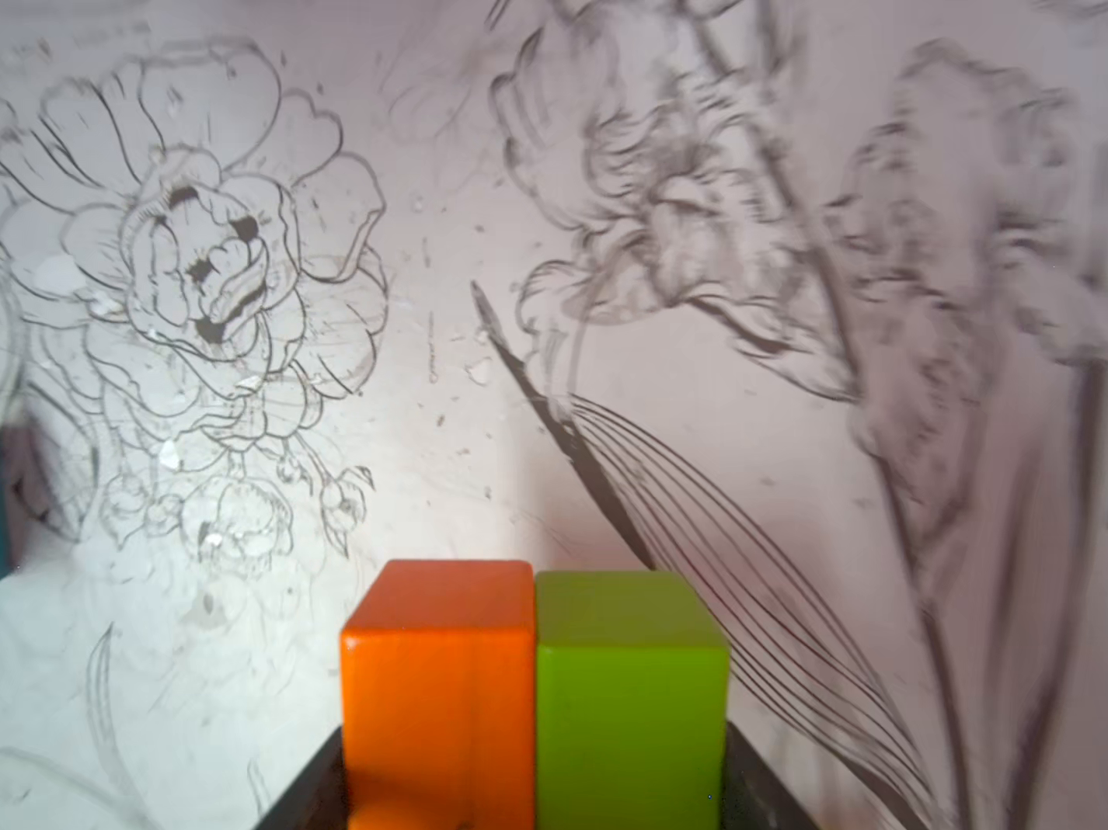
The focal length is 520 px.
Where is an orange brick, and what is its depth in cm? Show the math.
Pixel: (439, 632)
Edges: (343, 746), (534, 746)
Apparent span = 534 - 343 = 191 px
Real span ~ 3.0 cm
Depth = focal length * real span / apparent span = 520 * 3.0 / 191 = 8.2 cm
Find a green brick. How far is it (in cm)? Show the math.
Pixel: (631, 658)
Edges: (537, 751), (723, 752)
Apparent span = sqrt((723 - 537)**2 + (752 - 751)**2) = 186 px
Real span ~ 2.8 cm
Depth = focal length * real span / apparent span = 520 * 2.8 / 186 = 7.8 cm
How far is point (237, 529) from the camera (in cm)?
15.3
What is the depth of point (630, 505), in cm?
15.8
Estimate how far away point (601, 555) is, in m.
0.159
